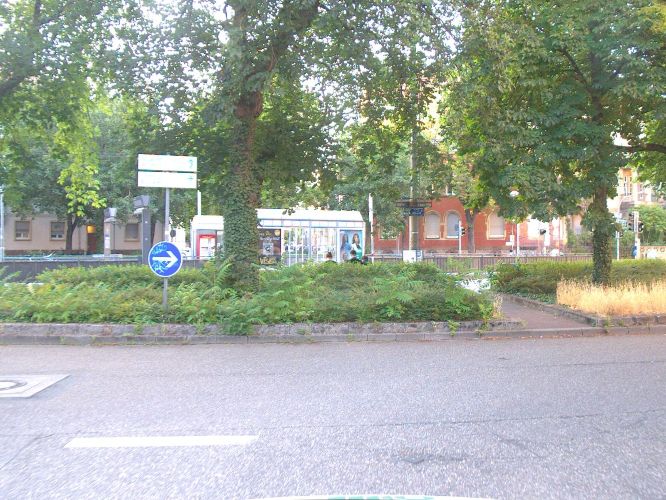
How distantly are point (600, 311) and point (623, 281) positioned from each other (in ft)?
13.5

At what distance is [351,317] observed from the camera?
39.8ft

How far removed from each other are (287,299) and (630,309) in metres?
6.73

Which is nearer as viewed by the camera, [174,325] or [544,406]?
[544,406]

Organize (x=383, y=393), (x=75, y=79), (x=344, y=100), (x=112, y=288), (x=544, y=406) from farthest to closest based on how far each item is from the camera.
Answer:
(x=344, y=100), (x=75, y=79), (x=112, y=288), (x=383, y=393), (x=544, y=406)

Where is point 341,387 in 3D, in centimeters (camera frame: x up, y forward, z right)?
(-145, 744, 9)

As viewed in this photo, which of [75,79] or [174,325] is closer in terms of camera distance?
[174,325]

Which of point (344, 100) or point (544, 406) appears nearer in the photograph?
point (544, 406)

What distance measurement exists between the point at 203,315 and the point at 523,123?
846 centimetres

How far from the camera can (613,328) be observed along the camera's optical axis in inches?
488

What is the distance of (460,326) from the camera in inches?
467

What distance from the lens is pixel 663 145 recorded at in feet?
63.6

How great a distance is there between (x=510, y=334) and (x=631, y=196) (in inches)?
2434

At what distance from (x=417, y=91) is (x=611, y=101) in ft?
15.3

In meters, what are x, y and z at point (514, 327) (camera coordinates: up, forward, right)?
(-1.33, 12.08, 3.27)

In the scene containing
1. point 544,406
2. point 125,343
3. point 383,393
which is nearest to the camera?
point 544,406

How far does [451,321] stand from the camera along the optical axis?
1186cm

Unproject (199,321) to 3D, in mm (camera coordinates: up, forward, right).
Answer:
(-1166, 11618, -2294)

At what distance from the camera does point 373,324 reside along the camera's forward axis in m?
11.7

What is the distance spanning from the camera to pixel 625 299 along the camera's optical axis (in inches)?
514

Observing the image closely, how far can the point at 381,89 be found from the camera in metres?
14.2

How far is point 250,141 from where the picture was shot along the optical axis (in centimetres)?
1365

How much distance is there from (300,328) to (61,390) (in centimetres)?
481
